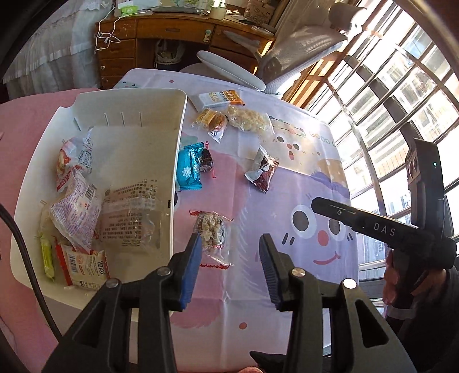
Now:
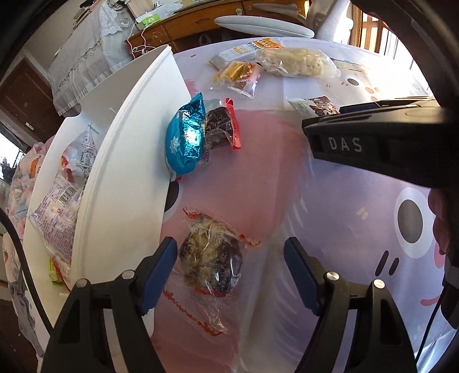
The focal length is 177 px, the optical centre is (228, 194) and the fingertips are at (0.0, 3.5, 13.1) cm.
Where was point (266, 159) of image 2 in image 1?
[227, 184]
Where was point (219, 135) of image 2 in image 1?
[206, 168]
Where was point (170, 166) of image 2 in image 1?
[179, 183]
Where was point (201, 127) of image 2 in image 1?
[199, 162]
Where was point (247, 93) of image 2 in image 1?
[217, 139]
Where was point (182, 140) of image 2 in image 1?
[192, 170]
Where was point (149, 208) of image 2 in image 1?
[172, 209]
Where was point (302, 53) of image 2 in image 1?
[256, 118]
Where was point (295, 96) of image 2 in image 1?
[245, 146]
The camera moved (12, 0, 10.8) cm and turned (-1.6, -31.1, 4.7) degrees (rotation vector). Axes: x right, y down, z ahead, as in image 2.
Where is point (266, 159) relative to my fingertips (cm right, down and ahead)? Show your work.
Match in image 1: (227, 184)
Lens distortion: small
Corrected for the turn = (227, 184) rotated by (1.6, 31.1, -4.7) degrees = (332, 173)
Disparity in x = 332 - 266 = 66 px
Pixels from centre = 332 - 228 = 104 px
Depth = (focal length × move right - pixels from centre × move ahead) / disparity = (177 × 12 - 104 × 10.8) / 66 = (2124 - 1123.2) / 66 = 1000.8 / 66 = 15.2 cm
Right of the camera ≈ 3.4 cm
Down from the camera ≈ -3.2 cm
Offset = (right, down, depth) - fingertips = (3.4, -3.2, 15.2) - (0.0, 3.5, 13.1) = (3.4, -6.7, 2.1) cm
Would the fingertips close on that exact spot? no
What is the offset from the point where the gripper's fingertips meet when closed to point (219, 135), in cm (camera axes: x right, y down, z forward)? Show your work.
Match in image 1: (206, 168)
Lens distortion: small
Corrected for the turn = (206, 168) rotated by (1.6, 31.1, -4.7) degrees = (304, 158)
Disparity in x = 304 - 219 = 85 px
Pixels from centre = 304 - 228 = 76 px
Depth = (focal length × move right - pixels from centre × move ahead) / disparity = (177 × 12 - 76 × 10.8) / 85 = (2124 - 820.8) / 85 = 1303.2 / 85 = 15.3 cm
Right of the camera ≈ -0.9 cm
Down from the camera ≈ -5.3 cm
Offset = (right, down, depth) - fingertips = (-0.9, -5.3, 15.3) - (0.0, 3.5, 13.1) = (-0.9, -8.8, 2.2) cm
Would the fingertips close on that exact spot? no
